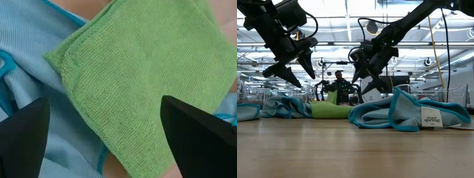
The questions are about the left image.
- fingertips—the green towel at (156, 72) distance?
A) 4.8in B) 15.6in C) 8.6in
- A)
